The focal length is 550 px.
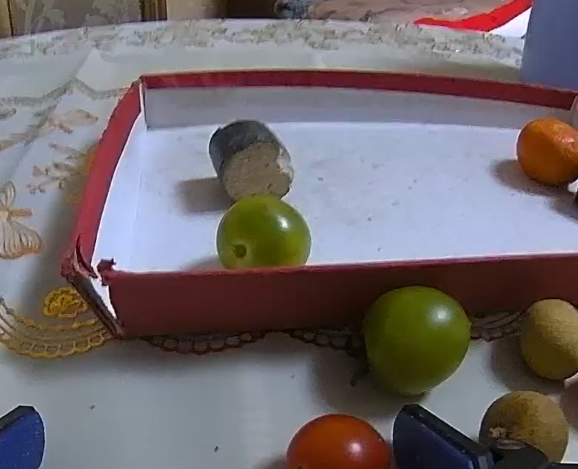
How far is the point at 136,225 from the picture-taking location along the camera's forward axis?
237mm

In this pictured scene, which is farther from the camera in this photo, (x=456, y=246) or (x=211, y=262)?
(x=456, y=246)

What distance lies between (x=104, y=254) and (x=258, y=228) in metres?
0.056

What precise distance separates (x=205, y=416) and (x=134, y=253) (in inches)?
3.40

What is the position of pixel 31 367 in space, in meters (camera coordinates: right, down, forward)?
(-0.085, 0.044, 0.166)

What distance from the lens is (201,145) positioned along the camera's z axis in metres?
0.308

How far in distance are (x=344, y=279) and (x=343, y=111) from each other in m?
0.194

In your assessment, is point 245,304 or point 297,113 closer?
point 245,304

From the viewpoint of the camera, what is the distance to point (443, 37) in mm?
618

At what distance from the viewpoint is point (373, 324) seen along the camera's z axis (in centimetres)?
16.5

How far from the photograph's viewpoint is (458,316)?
0.165 meters

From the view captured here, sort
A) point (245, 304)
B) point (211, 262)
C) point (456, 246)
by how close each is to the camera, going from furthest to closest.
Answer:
point (456, 246) → point (211, 262) → point (245, 304)

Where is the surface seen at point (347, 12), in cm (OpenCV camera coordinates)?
(12.9, -46.0, 108.7)

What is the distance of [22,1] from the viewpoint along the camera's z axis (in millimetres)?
787

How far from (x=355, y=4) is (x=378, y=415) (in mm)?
1125

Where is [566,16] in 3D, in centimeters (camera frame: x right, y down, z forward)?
(24.8, -19.3, 41.7)

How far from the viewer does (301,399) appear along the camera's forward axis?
0.166 m

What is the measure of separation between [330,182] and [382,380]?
13.6 centimetres

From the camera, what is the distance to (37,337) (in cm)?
17.8

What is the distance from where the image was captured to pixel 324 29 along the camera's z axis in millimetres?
594

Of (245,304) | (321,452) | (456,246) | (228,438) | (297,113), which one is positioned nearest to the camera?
(321,452)

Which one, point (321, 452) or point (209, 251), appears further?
point (209, 251)

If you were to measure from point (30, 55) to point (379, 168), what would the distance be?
39.6 centimetres
